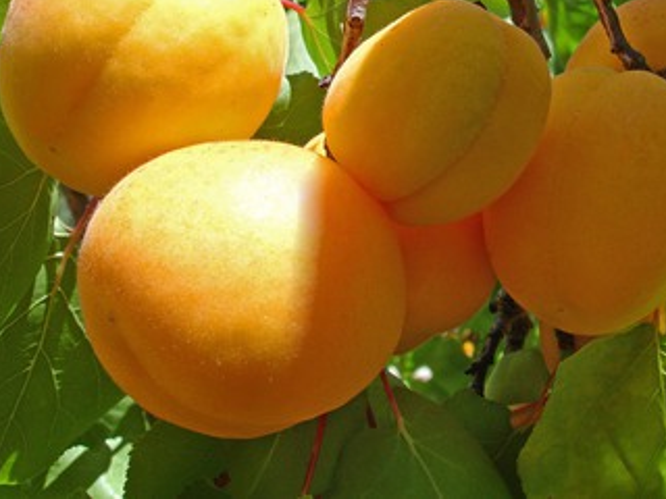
Does the apricot at (x=240, y=285) have a width larger than 0.02 m?
yes
How far does the apricot cluster at (x=369, y=190) lie from the point of view of this shot (meters)? Answer in a sentence.
That's 0.254 m.
